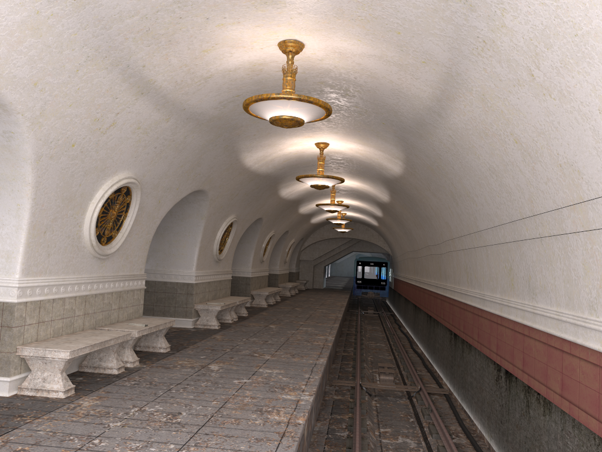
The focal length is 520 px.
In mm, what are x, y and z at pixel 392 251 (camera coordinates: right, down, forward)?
(4954, 1386, 28254)

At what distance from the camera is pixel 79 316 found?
22.3 ft

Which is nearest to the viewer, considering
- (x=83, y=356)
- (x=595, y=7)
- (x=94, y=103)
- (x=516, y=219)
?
(x=595, y=7)

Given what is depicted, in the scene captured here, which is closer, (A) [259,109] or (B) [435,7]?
(B) [435,7]

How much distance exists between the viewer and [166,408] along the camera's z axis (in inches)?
210

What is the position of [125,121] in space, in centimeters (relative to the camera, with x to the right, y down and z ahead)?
(-209, -124, 622)

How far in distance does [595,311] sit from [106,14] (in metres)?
4.86

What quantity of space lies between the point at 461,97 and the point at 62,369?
512 cm

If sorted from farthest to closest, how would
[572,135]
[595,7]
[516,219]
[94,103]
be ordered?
[516,219]
[94,103]
[572,135]
[595,7]

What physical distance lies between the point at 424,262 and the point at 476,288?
678 centimetres

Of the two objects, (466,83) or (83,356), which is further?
(83,356)

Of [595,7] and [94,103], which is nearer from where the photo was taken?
[595,7]

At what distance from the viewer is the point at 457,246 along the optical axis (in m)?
10.0

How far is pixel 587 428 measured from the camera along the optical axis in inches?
183

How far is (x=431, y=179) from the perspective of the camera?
932 centimetres

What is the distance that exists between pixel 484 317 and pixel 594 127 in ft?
16.8

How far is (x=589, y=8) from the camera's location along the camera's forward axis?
9.82ft

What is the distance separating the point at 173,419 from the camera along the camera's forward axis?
4991 millimetres

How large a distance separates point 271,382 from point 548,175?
4117 mm

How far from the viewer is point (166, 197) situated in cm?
874

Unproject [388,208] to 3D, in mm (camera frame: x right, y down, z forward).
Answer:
(2847, -585, 17003)

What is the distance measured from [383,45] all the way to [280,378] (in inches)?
172

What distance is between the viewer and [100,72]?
5159mm
